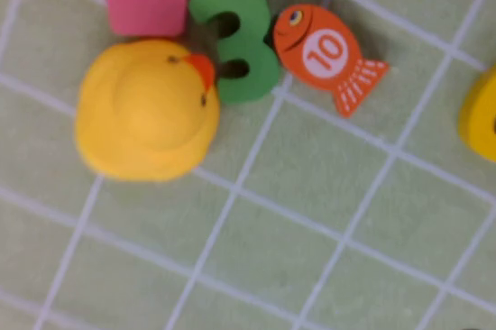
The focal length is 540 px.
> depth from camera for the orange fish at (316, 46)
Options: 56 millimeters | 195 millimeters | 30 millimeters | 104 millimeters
195 millimeters
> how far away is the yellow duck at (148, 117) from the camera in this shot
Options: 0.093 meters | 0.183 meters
0.183 meters
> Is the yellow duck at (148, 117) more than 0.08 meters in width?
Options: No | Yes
No
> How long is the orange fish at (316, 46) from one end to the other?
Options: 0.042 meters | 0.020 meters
0.042 meters
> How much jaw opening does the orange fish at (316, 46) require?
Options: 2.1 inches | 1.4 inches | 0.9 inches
0.9 inches
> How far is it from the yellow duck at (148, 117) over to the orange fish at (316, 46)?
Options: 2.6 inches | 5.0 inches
2.6 inches
